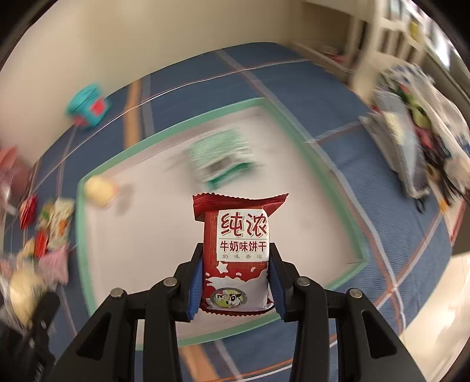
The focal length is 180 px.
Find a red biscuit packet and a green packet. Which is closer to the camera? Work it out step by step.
Red biscuit packet: pixel (235, 255), depth ≈ 10.3 cm
Green packet: pixel (222, 155), depth ≈ 18.6 cm
Compare the depths: 10.3 < 18.6
Closer: red biscuit packet
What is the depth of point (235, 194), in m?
0.199
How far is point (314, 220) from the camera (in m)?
0.179
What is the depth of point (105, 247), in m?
0.188
